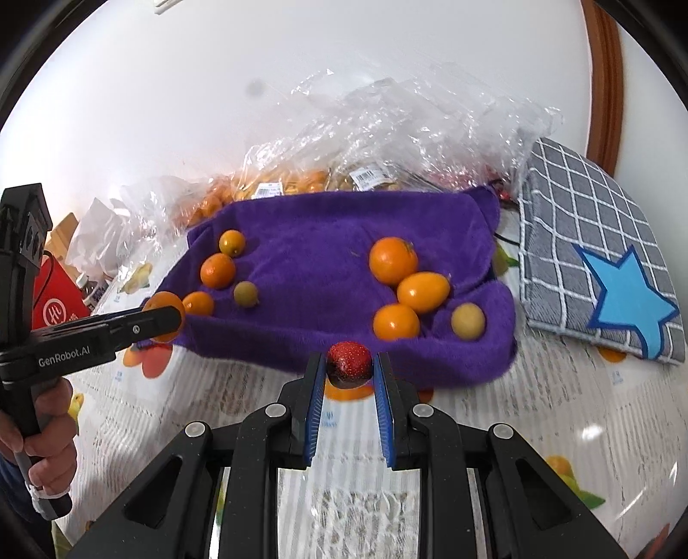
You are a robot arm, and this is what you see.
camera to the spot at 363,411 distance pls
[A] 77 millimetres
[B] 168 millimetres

[B] 168 millimetres

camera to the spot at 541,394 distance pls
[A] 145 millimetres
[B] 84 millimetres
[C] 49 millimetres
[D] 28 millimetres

[A] 145 millimetres

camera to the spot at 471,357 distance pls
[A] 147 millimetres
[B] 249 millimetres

[A] 147 millimetres

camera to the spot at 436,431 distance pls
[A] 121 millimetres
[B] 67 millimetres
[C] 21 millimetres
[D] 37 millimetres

[B] 67 millimetres

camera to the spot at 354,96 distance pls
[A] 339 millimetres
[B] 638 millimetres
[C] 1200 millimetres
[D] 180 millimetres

[A] 339 millimetres

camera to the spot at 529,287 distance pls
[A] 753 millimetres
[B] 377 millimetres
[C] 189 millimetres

[C] 189 millimetres

